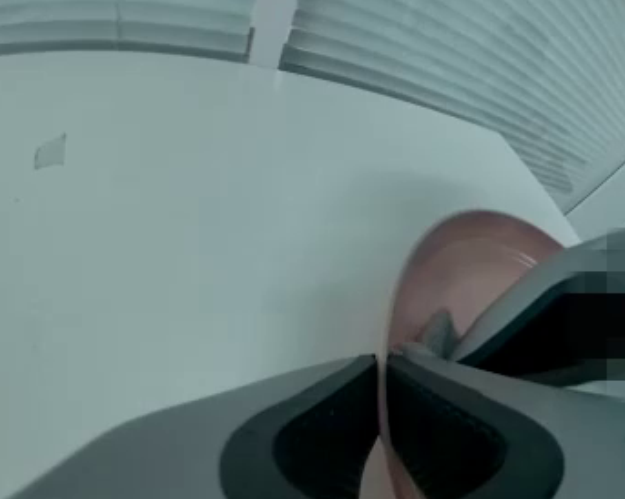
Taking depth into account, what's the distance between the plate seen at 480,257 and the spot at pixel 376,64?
Approximately 272 millimetres
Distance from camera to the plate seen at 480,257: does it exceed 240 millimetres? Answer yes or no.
No
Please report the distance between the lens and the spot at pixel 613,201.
Approximately 650 millimetres
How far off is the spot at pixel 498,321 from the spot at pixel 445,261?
Approximately 63 millimetres
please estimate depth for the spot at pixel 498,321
Approximately 101 millimetres
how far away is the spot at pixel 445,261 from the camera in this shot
Approximately 159 millimetres
